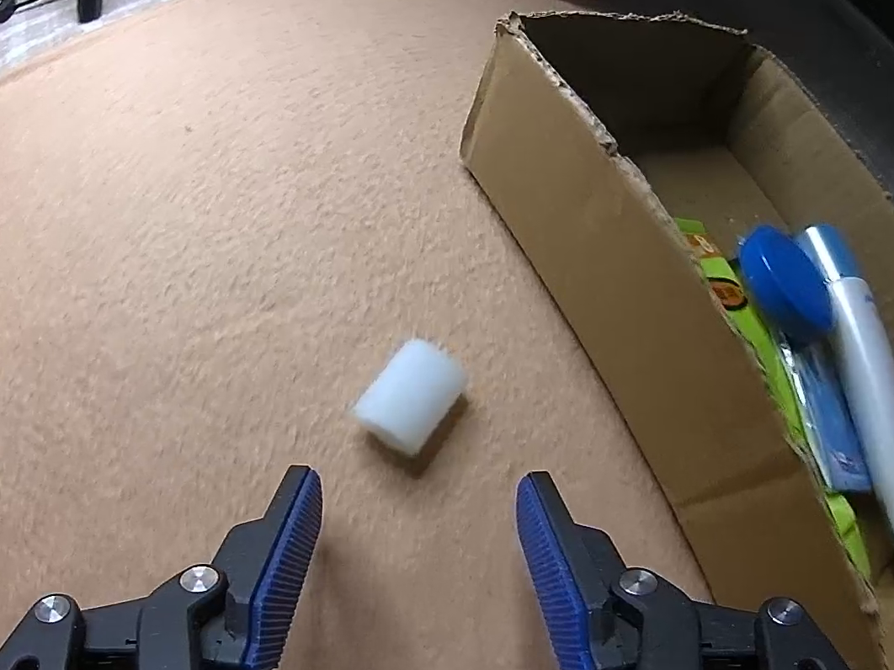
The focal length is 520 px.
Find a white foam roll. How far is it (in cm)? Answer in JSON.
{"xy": [411, 397], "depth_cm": 15.1}
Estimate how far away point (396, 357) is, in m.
0.158
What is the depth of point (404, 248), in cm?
18.5
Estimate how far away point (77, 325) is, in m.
0.154
